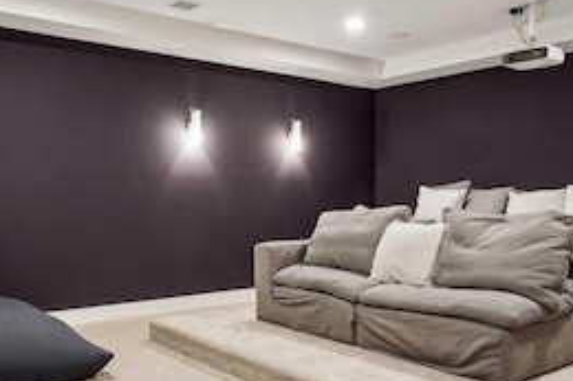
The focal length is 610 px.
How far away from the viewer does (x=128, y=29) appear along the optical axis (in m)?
4.83

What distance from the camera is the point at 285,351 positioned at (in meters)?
3.39

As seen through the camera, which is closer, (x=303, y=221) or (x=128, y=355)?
(x=128, y=355)

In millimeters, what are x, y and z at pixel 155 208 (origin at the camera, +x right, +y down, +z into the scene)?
(-1187, 158, 5353)

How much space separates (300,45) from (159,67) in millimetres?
1515

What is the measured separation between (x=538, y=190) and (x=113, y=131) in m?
3.86

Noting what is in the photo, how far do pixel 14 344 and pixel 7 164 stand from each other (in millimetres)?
1849

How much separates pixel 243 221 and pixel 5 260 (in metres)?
2.35

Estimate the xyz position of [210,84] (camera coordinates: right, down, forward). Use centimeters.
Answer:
(-75, -101, 580)

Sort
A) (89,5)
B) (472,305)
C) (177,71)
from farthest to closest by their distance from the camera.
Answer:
(177,71) > (89,5) > (472,305)

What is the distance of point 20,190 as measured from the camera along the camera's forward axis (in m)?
4.55

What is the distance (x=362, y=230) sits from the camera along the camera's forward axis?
399 centimetres

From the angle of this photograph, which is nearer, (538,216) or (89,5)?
(538,216)

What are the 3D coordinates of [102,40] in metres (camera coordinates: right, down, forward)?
(-1.54, -1.24, 4.93)

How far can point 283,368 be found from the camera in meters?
3.09

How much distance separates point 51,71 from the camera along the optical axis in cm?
475

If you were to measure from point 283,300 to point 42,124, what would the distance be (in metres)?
2.37

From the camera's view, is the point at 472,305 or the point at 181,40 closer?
the point at 472,305

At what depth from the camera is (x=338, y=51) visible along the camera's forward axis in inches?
256

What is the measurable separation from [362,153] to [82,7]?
3.82 meters

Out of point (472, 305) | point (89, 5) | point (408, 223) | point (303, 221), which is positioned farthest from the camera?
point (303, 221)

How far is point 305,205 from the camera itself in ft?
21.9

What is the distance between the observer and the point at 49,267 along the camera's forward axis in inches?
184
